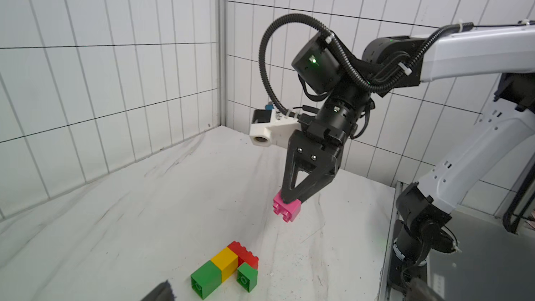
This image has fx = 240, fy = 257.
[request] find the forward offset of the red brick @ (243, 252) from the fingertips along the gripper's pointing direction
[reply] About 0.255 meters.
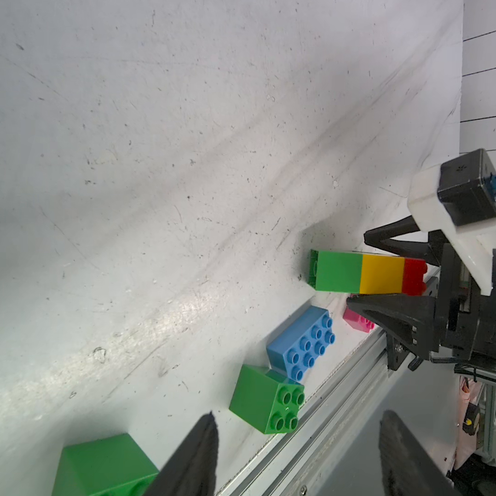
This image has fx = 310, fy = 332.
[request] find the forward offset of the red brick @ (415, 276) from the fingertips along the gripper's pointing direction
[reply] About 0.168 meters.
